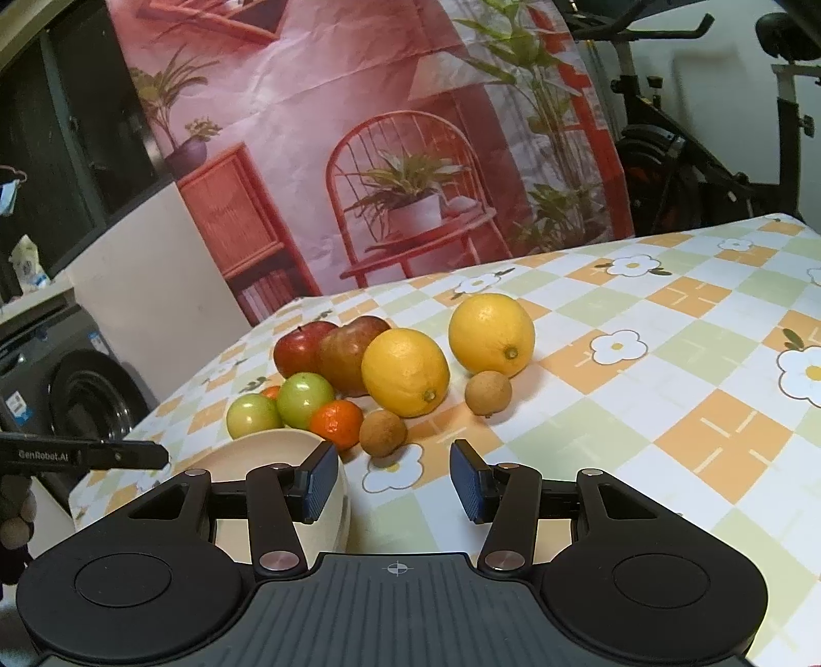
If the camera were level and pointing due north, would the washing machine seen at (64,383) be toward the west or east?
West
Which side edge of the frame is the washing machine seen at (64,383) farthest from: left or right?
Right
